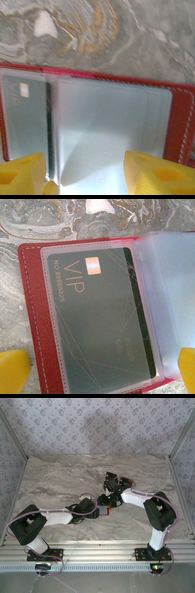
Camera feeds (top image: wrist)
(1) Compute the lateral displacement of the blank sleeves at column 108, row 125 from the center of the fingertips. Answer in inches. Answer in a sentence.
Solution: To be in line with the blank sleeves at column 108, row 125, the fingertips should slide 0.6 inches right.
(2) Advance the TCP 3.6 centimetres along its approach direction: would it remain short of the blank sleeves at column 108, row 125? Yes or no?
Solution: No
